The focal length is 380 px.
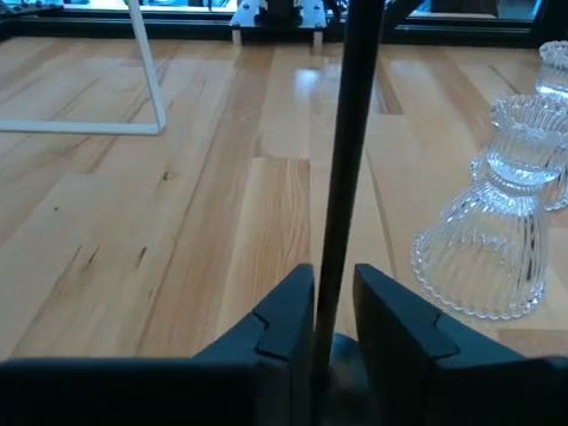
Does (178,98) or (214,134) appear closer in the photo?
(214,134)

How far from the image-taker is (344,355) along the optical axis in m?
0.151

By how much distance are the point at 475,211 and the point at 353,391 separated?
0.107 metres

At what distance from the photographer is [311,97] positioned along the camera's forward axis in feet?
1.278

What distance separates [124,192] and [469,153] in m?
0.263

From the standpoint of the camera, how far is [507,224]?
0.589 ft

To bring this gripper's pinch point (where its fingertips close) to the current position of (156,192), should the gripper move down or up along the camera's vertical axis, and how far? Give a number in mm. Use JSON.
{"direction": "up", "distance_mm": 34}

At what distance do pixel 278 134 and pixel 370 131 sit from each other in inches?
3.17

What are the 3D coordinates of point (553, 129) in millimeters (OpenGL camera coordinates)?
(109, 34, -149)

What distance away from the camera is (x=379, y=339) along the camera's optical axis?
3.09 inches

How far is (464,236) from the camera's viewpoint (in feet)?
0.655

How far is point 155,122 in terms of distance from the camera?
0.348 metres

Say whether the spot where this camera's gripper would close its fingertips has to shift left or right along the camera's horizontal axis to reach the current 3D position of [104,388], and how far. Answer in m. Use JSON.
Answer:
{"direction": "left", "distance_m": 0.031}

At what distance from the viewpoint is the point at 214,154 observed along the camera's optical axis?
0.304 m

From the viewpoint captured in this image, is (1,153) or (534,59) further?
(534,59)

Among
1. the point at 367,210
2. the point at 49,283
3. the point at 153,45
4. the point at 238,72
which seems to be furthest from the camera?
the point at 153,45

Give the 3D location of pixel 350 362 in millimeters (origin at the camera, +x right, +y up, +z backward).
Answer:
(26, -59, -149)

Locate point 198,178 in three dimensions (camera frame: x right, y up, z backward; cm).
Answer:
(-6.1, 2.5, -27.9)

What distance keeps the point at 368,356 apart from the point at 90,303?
15.8cm

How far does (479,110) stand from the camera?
14.32 inches

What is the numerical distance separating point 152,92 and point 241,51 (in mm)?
234

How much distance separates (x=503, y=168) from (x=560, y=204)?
129mm

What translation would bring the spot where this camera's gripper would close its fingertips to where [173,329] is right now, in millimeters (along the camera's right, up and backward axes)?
(-67, -35, -73)

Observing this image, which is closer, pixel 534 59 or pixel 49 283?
pixel 49 283

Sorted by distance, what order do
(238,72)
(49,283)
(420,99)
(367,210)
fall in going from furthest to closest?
(238,72) > (420,99) > (367,210) > (49,283)

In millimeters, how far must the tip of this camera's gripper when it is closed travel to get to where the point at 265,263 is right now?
108

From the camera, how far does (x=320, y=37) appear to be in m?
0.509
